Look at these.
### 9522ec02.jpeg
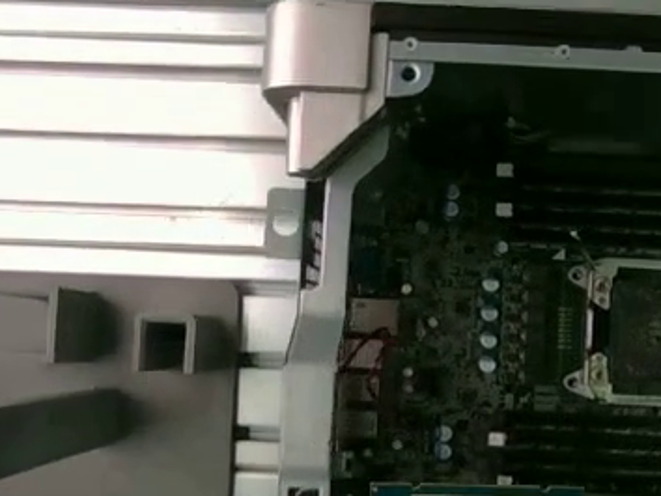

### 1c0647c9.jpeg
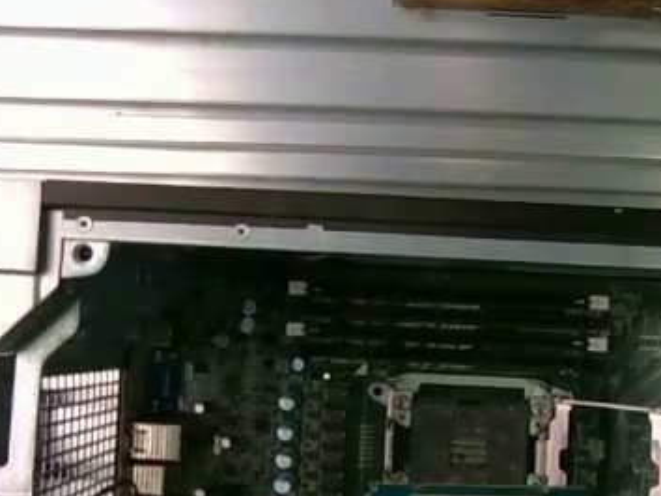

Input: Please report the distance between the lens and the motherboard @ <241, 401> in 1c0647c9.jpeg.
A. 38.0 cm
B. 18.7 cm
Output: A.
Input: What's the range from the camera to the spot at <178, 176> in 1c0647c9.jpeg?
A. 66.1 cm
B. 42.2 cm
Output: B.
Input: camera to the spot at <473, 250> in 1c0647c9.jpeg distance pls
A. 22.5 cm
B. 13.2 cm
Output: A.
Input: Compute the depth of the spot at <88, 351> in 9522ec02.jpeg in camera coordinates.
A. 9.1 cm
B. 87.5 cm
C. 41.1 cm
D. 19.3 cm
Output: C.
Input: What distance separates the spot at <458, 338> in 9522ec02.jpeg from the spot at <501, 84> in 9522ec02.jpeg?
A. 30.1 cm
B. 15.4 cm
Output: B.
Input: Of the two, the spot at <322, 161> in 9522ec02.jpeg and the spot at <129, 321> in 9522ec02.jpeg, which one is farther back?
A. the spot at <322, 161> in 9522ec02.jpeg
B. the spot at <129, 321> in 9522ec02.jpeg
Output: B.
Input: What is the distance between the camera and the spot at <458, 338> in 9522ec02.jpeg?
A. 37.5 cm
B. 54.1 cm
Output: A.
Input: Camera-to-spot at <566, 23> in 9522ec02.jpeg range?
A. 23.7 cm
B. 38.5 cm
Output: A.
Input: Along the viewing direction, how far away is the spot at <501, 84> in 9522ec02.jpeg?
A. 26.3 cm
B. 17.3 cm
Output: A.
